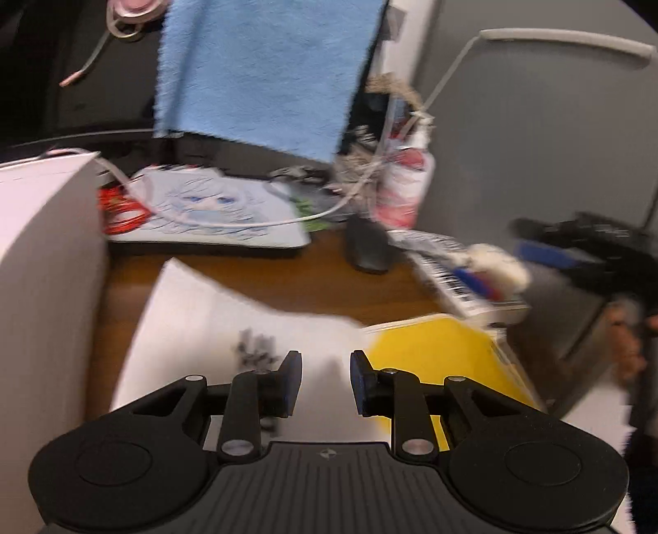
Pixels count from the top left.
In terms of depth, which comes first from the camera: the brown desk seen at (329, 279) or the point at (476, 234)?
the brown desk seen at (329, 279)
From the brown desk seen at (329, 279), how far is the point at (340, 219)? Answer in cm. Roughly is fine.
approx. 12 cm
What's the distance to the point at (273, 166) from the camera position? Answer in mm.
approx. 528 mm
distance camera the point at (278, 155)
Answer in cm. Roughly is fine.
approx. 51 cm
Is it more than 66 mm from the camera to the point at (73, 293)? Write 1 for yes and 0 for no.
1
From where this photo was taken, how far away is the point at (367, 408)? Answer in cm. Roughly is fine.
approx. 10 cm
